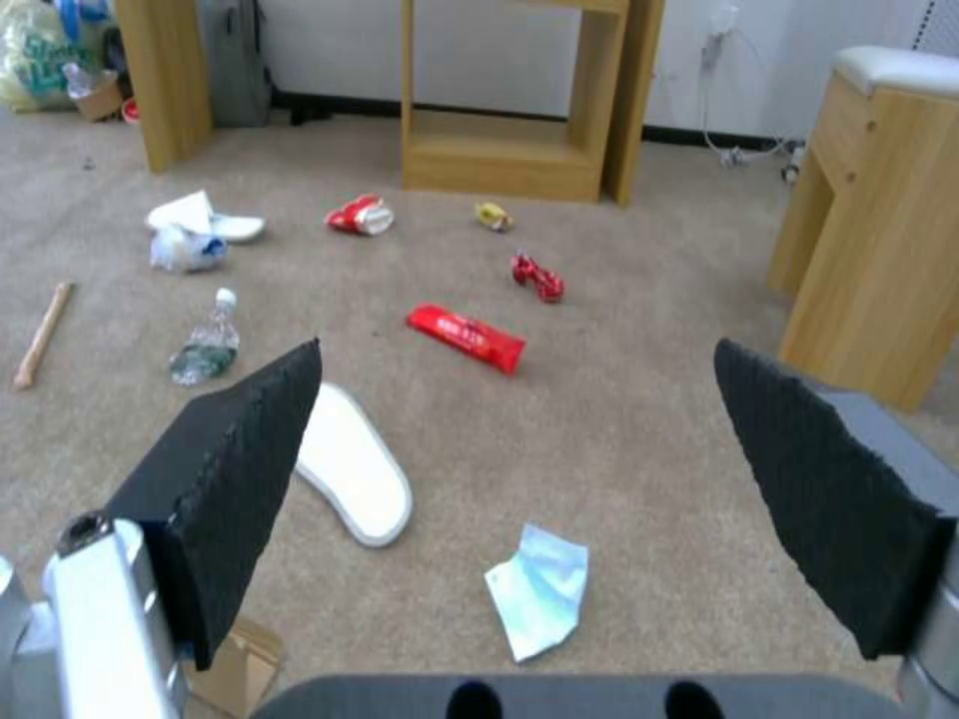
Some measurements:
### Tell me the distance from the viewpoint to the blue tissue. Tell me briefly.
52.8 cm, roughly.

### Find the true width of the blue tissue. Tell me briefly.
Probably around 10.6 cm.

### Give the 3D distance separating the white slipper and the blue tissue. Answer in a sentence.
My estimate is 26.0 cm.

